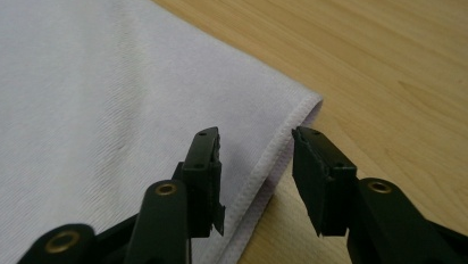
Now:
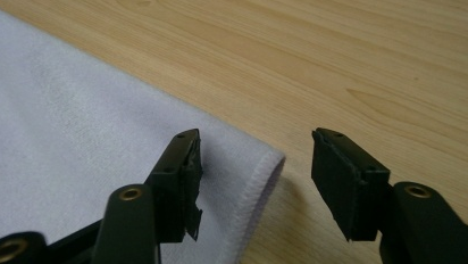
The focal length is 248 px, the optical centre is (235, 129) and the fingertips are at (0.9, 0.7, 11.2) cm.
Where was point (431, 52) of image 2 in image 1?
out of view
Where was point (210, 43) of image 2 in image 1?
[279, 23]
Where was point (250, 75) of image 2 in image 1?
[314, 56]
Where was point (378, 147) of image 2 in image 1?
[423, 133]
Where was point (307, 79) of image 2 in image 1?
[364, 67]
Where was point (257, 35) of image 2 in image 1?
[320, 23]
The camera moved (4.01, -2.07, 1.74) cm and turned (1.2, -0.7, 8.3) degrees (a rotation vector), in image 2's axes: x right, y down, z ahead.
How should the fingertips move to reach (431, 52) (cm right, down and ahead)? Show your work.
In image 1: out of view, so can't triangulate
Depth by eye ~ 16.3 cm
Right of the camera = (x - centre x) * depth / focal length = (431 - 235) * 16.3 / 248 = 12.9 cm
Down from the camera = (y - centre y) * depth / focal length = (52 - 129) * 16.3 / 248 = -5.1 cm
From the fingertips = (right, down, depth) - fingertips = (12.9, -5.1, 16.3) - (0.9, 0.7, 11.2) = (12.0, -5.8, 5.1) cm
Between the fingers? no
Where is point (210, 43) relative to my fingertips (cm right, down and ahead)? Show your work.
In image 1: (279, 23)
Lens distortion: small
Corrected for the turn = (279, 23) rotated by (-1.2, 0.7, -8.3) degrees = (266, 23)
Parallax in x = 266 - 210 = 56 px
Pixels from centre = 266 - 235 = 31 px
Depth = (focal length * move right - pixels from centre * move ahead) / parallax = (248 * 4.01 - 31 * 1.74) / 56 = (994.48 - 53.94) / 56 = 940.54 / 56 = 16.8 cm
Right of the camera = (x - centre x) * depth / focal length = (210 - 235) * 16.8 / 248 = -1.7 cm
Down from the camera = (y - centre y) * depth / focal length = (43 - 129) * 16.8 / 248 = -5.8 cm
From the fingertips = (right, down, depth) - fingertips = (-1.7, -5.8, 16.8) - (0.9, 0.7, 11.2) = (-2.6, -6.5, 5.6) cm
Between the fingers? no
